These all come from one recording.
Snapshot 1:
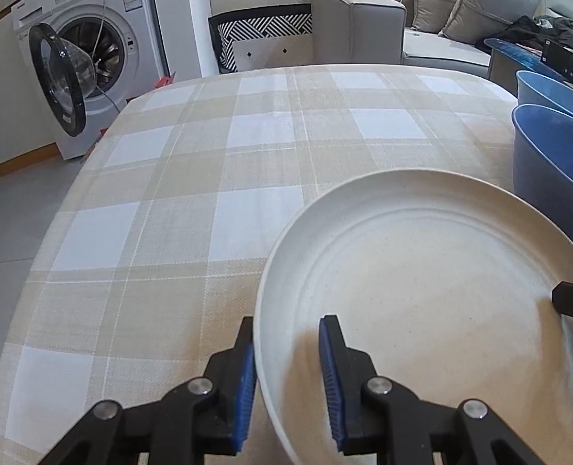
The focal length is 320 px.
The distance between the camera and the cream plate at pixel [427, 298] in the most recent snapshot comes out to 14.5 cm.
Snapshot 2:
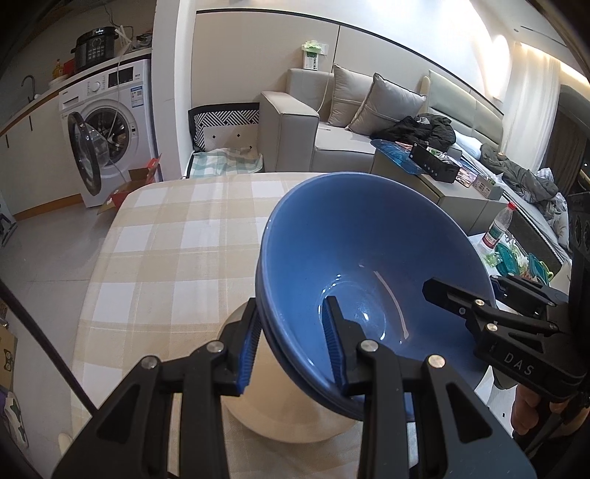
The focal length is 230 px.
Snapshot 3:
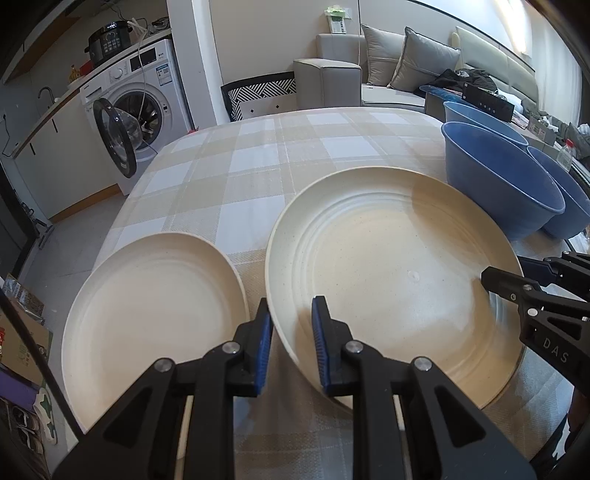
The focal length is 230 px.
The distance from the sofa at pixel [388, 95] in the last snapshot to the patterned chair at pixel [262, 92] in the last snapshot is 90.5 cm.
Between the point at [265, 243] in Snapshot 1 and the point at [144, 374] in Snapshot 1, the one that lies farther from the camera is the point at [265, 243] in Snapshot 1.
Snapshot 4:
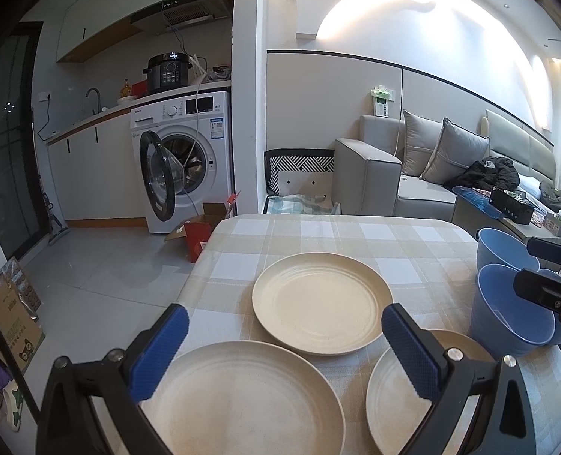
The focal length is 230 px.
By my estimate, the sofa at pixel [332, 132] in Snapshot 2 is 126.0 cm from the camera.
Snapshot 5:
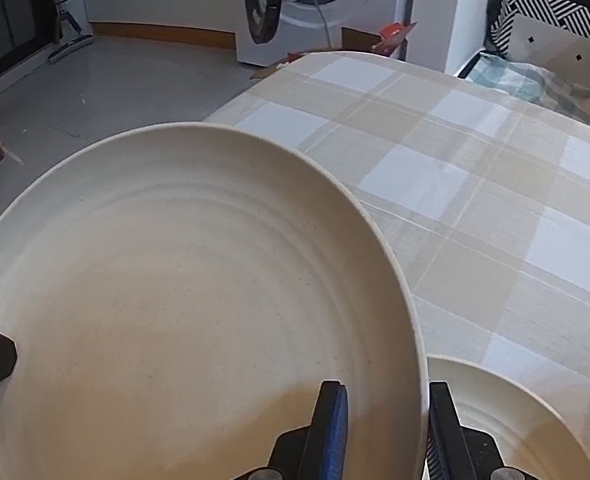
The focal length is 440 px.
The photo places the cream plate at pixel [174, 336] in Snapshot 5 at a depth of 15.4 cm.
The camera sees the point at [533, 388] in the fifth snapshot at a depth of 22.4 cm.
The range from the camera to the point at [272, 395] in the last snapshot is 13.5 cm.
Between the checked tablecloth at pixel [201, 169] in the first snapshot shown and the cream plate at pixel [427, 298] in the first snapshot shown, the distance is 23.5 cm.
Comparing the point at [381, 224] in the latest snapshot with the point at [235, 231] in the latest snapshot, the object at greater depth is the point at [381, 224] in the latest snapshot.
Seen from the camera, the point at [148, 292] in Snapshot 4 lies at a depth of 92.7 cm.
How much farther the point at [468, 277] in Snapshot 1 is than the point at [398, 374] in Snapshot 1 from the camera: 2.9 cm.
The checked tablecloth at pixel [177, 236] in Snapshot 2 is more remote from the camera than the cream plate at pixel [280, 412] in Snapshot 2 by 21.5 cm.
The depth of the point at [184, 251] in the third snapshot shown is 18.7 cm.
